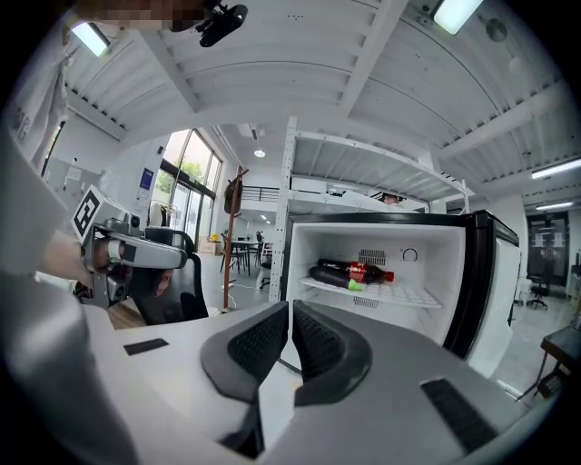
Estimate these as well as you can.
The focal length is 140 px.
I need the actual distance from the point at [277, 248] to the point at [402, 179], not the on-screen one. Report lengths in mm.
1331

I need the actual distance from the point at [243, 151] to the point at [272, 272], not the on-screen one. Report lengths in mm.
6440

I need the actual distance from the point at [217, 191] to the point at [254, 201], not the on-screen one. Report lengths in mm.
1799

From the camera, how far is the point at [277, 248], in mm?
723

What depth does the camera see the point at [272, 272] at, in mm?
720

